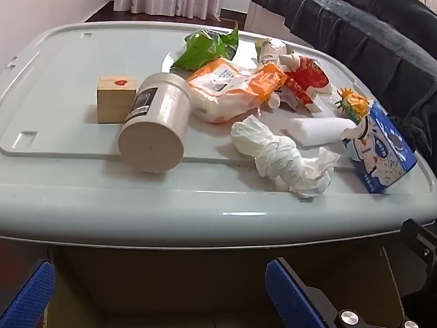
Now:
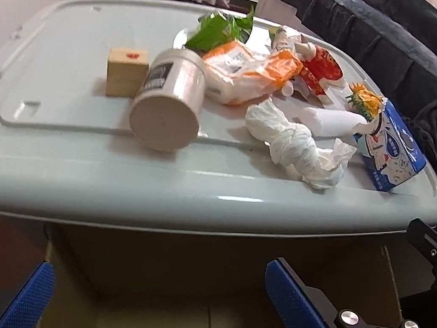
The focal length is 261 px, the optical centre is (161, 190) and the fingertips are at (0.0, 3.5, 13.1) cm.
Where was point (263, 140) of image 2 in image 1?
[250, 154]
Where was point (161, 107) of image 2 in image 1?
[146, 133]
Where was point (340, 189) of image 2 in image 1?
[328, 196]
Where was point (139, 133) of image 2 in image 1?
[128, 158]
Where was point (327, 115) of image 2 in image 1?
[313, 124]
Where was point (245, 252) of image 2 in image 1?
[243, 263]
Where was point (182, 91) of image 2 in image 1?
[166, 116]
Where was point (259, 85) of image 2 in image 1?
[243, 102]
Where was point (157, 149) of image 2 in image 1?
[147, 171]
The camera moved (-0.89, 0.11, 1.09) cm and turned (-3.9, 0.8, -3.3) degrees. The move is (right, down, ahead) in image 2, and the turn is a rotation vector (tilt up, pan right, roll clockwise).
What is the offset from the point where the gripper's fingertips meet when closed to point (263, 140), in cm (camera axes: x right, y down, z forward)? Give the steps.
Match in image 1: (250, 154)
Lens distortion: too large to triangulate
Depth by eye: about 19.1 cm
Right of the camera: about 8.0 cm
Down from the camera: about -3.9 cm
From the fingertips = (right, down, depth) - fingertips = (8.0, -3.9, 19.1) - (0.0, 3.5, 13.1) = (8.0, -7.4, 6.0) cm
Between the fingers? no
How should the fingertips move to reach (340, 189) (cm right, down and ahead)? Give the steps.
Match in image 1: (328, 196)
Lens distortion: too large to triangulate
Depth by eye: about 18.4 cm
Right of the camera: about 15.1 cm
Down from the camera: about -0.1 cm
From the fingertips = (right, down, depth) - fingertips = (15.1, -0.1, 18.4) - (0.0, 3.5, 13.1) = (15.1, -3.6, 5.3) cm
Between the fingers? no
